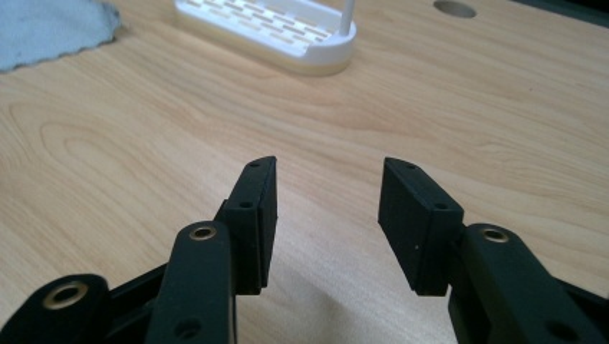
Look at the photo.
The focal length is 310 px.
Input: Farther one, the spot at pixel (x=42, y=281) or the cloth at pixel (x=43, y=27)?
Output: cloth at pixel (x=43, y=27)
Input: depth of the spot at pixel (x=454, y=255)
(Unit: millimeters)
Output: 72
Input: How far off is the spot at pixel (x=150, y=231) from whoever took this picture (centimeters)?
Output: 14.1
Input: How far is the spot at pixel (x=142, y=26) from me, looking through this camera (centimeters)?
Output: 26.3
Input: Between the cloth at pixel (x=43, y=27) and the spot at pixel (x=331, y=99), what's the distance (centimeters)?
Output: 23.3
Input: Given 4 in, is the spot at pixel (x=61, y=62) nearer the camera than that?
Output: No
